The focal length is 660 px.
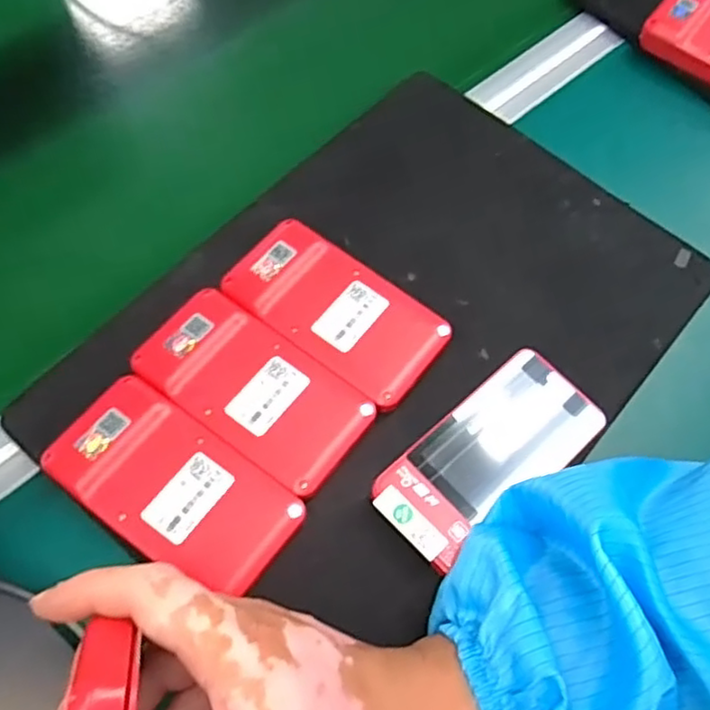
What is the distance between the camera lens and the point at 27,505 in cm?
35.5

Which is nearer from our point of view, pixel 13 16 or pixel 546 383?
pixel 546 383

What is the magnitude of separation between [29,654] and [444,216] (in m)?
0.32

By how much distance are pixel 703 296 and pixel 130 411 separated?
33.5 centimetres

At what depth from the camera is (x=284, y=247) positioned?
382 mm

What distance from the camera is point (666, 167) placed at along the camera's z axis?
43.1 centimetres

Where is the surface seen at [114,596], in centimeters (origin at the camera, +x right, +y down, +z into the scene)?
(-8.6, 8.8, 24.8)

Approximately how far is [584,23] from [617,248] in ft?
0.71

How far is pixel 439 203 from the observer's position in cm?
41.9

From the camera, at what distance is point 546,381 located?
34.3 centimetres

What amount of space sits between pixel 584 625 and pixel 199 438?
0.20 m

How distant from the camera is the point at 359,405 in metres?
0.34

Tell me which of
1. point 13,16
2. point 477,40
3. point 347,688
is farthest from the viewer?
point 477,40

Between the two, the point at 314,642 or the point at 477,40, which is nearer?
the point at 314,642

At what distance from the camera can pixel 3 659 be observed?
0.31m

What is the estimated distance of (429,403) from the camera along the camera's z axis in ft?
1.18

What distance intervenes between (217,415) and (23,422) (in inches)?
4.17

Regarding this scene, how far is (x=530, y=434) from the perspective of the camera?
0.33 metres

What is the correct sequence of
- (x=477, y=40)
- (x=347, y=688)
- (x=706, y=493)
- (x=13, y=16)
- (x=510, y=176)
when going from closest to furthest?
(x=347, y=688)
(x=706, y=493)
(x=510, y=176)
(x=13, y=16)
(x=477, y=40)

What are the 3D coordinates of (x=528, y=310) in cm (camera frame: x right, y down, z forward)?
(10.3, -2.6, 38.3)

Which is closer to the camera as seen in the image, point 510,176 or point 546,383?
point 546,383

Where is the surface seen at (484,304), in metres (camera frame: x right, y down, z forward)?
(0.076, -0.029, 0.384)

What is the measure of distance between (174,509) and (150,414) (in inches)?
1.98
